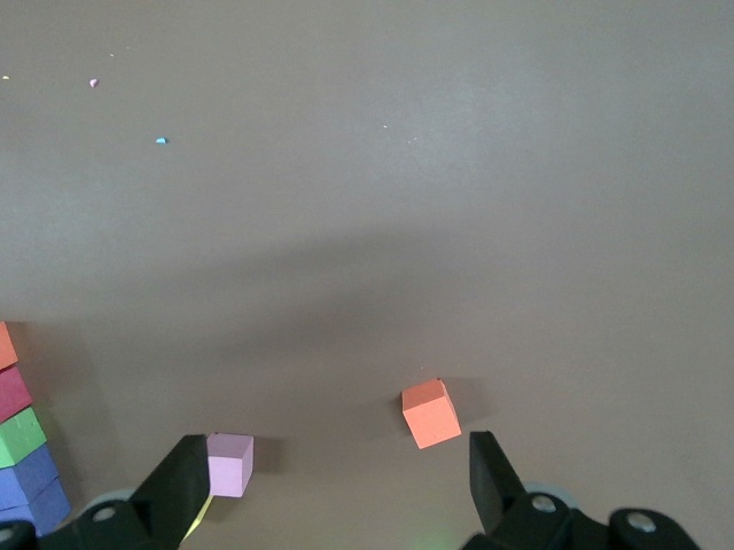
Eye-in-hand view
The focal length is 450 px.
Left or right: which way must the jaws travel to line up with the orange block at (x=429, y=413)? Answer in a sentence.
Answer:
The lateral correction needed for the orange block at (x=429, y=413) is to the right.
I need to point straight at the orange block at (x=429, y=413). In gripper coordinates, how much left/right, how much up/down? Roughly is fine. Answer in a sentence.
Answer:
It's 9 cm right and 16 cm down in the gripper's frame.
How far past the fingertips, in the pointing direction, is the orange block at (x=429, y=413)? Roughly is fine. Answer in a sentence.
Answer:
The axial distance from the jaws to the orange block at (x=429, y=413) is 40 cm.
